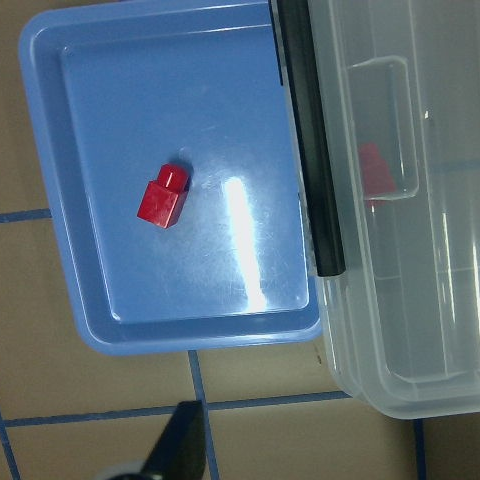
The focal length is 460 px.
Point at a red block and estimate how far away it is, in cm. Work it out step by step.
Pixel: (166, 194)
Opposite edges: (155, 223), (176, 165)
Apparent span = √((176 - 155)² + (223 - 165)²) = 62 px
True span ≈ 5.9 cm
Distance = focal length · true span / apparent span = 460 · 5.9 / 62 = 43.8 cm
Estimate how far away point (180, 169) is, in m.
0.44
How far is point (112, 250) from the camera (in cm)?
47.8
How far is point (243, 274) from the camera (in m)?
0.48
